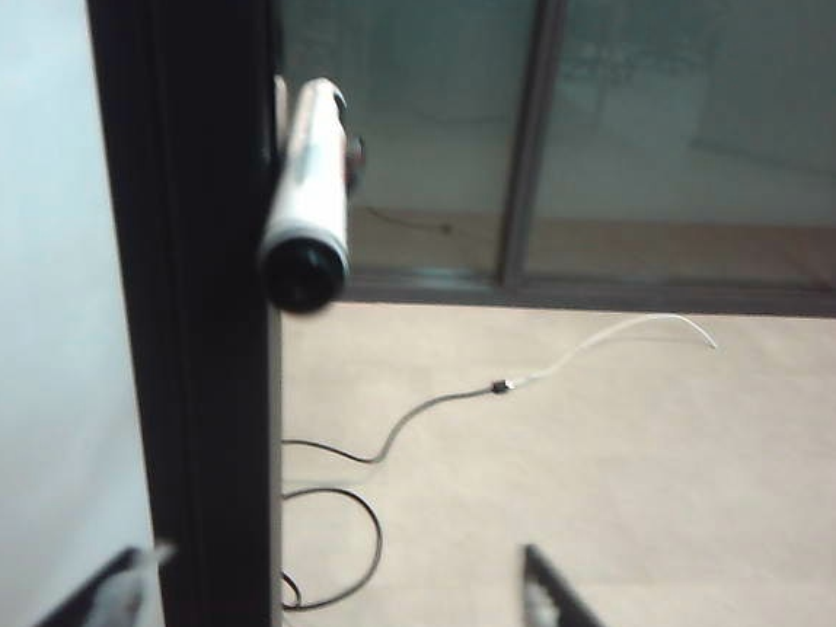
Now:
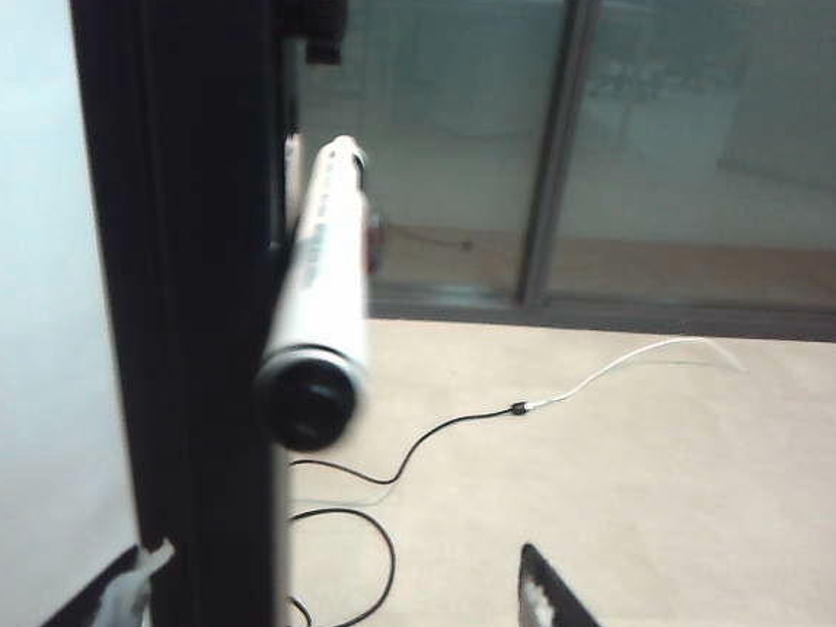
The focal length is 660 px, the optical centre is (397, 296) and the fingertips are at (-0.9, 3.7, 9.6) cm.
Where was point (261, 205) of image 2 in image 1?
[254, 112]
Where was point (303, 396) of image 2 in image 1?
[298, 264]
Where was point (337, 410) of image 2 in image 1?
[327, 281]
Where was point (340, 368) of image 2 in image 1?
[330, 245]
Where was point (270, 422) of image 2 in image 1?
[267, 283]
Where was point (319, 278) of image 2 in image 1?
[309, 179]
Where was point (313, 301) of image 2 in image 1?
[304, 196]
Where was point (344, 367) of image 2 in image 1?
[334, 245]
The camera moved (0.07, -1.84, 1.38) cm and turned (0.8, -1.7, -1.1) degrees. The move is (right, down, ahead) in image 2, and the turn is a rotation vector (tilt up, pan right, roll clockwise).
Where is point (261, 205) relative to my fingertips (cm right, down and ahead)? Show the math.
Same point in image 1: (254, 112)
Lens distortion: small
Corrected for the turn = (254, 112) rotated by (-0.8, 1.7, 1.1) degrees = (278, 120)
Shift in y = 120 - 205 = -85 px
Pixels from centre = 120 - 296 = -176 px
Depth = (focal length × move down - pixels from centre × move ahead) / shift = (660 × (-1.84) - (-176) × 1.38) / (-85) = (-1214.4 - (-242.88)) / (-85) = -971.52 / (-85) = 11.4 cm
Right of the camera = (x - centre x) × depth / focal length = (261 - 397) × 11.4 / 660 = -2.3 cm
Down from the camera = (y - centre y) × depth / focal length = (205 - 296) × 11.4 / 660 = -1.6 cm
From the fingertips = (right, down, depth) - fingertips = (-2.3, -1.6, 11.4) - (-0.9, 3.7, 9.6) = (-1.4, -5.3, 1.8) cm
Would the fingertips close on that exact spot? no
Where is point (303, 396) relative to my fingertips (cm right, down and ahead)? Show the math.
Same point in image 1: (298, 264)
Lens distortion: small
Corrected for the turn = (298, 264) rotated by (-0.8, 1.7, 1.1) degrees = (319, 272)
Shift in y = 272 - 396 = -124 px
Pixels from centre = 272 - 296 = -24 px
Depth = (focal length × move down - pixels from centre × move ahead) / shift = (660 × (-1.84) - (-24) × 1.38) / (-124) = (-1214.4 - (-33.12)) / (-124) = -1181.28 / (-124) = 9.5 cm
Right of the camera = (x - centre x) × depth / focal length = (303 - 397) × 9.5 / 660 = -1.4 cm
Down from the camera = (y - centre y) × depth / focal length = (396 - 296) × 9.5 / 660 = 1.4 cm
From the fingertips = (right, down, depth) - fingertips = (-1.4, 1.4, 9.5) - (-0.9, 3.7, 9.6) = (-0.5, -2.3, -0.1) cm
Would the fingertips close on that exact spot? no
